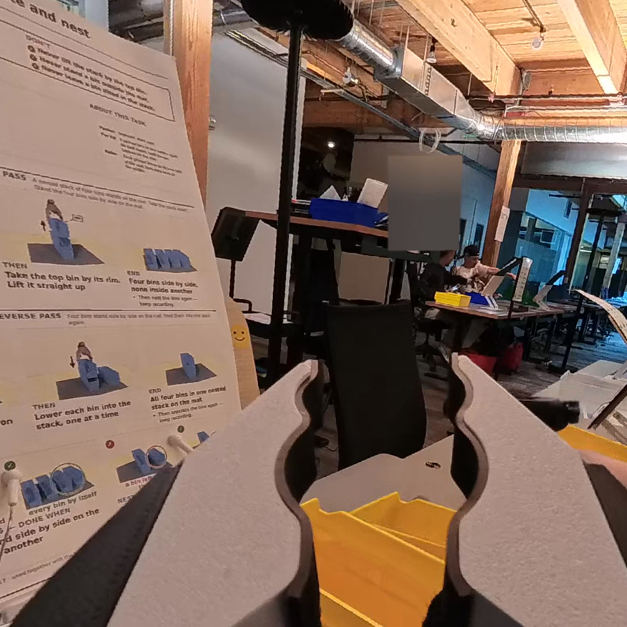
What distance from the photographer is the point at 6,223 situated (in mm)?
409

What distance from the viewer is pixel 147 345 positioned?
0.461 metres

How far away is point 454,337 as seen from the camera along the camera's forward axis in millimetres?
4697

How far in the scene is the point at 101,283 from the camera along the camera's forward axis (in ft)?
1.463

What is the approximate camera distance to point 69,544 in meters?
0.370

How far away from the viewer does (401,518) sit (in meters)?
0.595

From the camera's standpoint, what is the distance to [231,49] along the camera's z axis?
5.549 meters

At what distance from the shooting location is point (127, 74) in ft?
1.726
